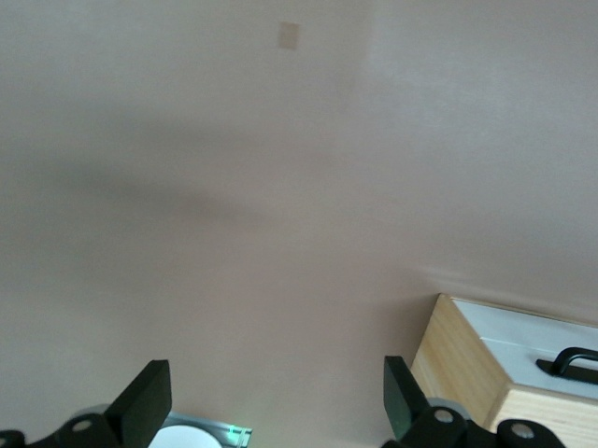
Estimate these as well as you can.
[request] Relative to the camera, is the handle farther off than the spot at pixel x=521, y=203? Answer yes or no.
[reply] No
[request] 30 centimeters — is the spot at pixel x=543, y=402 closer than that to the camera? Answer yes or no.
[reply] No
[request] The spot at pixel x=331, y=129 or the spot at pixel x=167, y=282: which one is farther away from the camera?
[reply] The spot at pixel x=167, y=282
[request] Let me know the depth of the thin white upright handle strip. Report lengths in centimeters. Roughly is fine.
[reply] Not in the image
